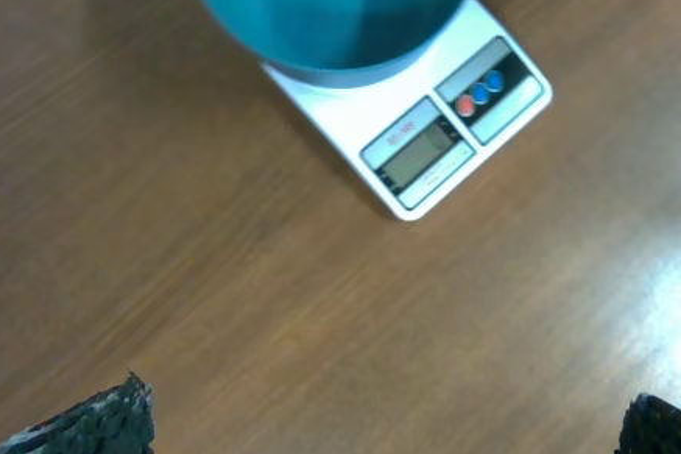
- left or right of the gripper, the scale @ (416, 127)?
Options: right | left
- right
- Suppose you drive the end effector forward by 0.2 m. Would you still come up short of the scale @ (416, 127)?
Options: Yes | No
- Yes
